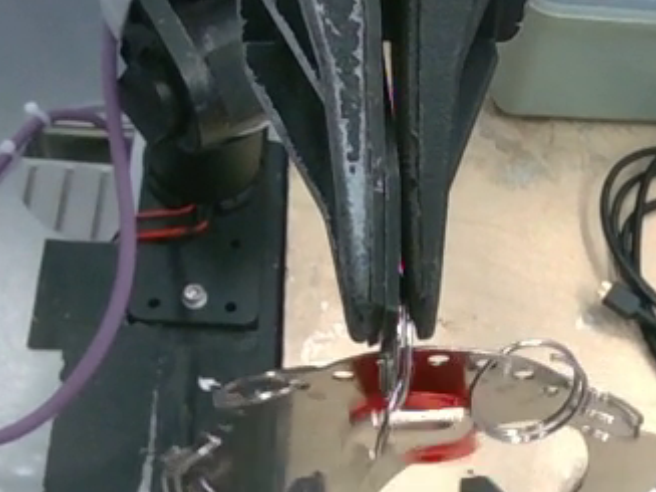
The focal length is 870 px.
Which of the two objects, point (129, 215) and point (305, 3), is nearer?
point (305, 3)

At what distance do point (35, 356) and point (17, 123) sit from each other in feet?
0.499

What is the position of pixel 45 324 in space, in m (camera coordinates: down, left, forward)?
(0.041, 0.146, 0.465)

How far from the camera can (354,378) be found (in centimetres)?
15.5

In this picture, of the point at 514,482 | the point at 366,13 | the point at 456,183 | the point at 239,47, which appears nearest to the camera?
the point at 366,13

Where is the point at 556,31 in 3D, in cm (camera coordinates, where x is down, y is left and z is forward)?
(-12.2, -13.1, 49.8)

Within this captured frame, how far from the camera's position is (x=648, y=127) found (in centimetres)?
58.9

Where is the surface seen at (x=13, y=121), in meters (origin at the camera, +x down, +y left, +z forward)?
(-0.071, 0.182, 0.533)

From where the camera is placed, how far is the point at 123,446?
0.435m

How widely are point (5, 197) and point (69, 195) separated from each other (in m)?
0.034

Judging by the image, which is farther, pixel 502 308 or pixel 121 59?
pixel 502 308

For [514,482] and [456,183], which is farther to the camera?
[456,183]

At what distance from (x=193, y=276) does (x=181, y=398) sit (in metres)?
0.070

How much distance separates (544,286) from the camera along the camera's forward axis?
0.515 metres

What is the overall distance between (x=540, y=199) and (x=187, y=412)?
0.256 meters

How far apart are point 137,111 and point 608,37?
270 mm

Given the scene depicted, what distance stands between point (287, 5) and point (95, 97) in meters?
0.406

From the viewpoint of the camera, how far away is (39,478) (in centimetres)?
42.2

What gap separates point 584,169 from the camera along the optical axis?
56.6cm

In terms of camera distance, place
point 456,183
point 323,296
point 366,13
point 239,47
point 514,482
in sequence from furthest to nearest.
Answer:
point 456,183
point 323,296
point 514,482
point 239,47
point 366,13

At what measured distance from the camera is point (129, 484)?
424mm

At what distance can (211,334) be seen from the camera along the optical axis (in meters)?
0.473

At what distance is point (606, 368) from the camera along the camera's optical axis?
48.9 cm
